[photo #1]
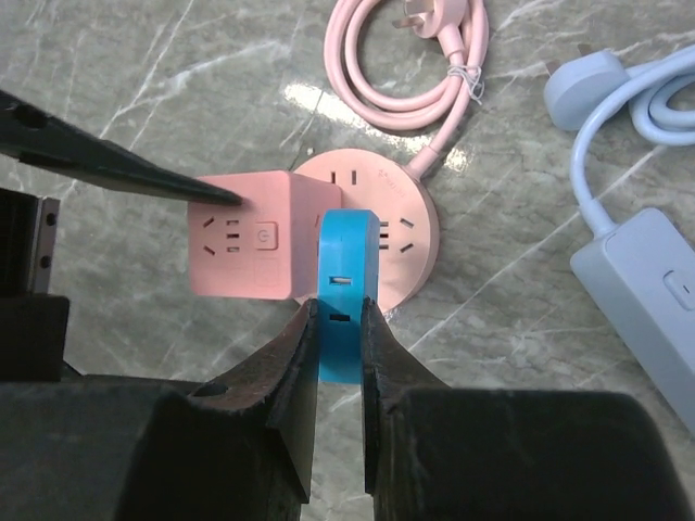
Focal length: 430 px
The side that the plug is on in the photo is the right.
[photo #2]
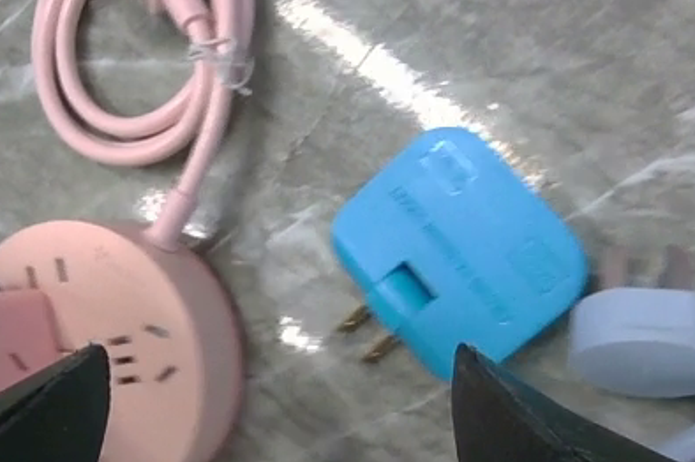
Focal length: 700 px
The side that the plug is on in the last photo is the right.
